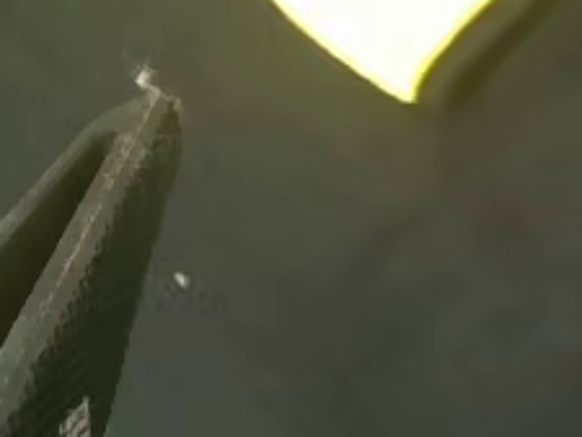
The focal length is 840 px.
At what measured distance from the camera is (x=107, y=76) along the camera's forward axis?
240 mm

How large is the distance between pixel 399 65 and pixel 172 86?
63 millimetres

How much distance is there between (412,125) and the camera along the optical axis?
0.226 metres

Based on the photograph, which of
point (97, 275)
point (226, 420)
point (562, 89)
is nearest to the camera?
point (97, 275)

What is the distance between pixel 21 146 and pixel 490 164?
0.426 ft

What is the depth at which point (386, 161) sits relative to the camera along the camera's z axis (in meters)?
0.229

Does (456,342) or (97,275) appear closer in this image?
(97,275)

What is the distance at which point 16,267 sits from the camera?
98mm

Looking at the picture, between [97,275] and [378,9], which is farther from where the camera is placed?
[378,9]

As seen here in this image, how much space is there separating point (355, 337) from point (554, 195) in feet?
0.222

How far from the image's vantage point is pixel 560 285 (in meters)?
0.224

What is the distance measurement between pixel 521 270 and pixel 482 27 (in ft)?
0.220

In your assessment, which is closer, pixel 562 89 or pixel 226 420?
pixel 562 89

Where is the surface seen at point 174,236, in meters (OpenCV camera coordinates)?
(-0.031, 0.005, 0.242)

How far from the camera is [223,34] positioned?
23.3 cm

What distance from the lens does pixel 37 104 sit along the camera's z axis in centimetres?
24.5

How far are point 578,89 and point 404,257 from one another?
0.066 m

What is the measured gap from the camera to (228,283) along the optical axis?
24.0 centimetres

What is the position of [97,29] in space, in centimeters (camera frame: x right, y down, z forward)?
(-5.2, -5.2, 23.9)

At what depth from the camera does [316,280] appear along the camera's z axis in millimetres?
236

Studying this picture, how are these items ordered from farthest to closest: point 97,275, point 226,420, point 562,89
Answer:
point 226,420
point 562,89
point 97,275

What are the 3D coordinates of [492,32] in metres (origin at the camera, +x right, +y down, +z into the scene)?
(0.054, -0.050, 0.219)

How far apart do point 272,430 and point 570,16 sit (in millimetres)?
141
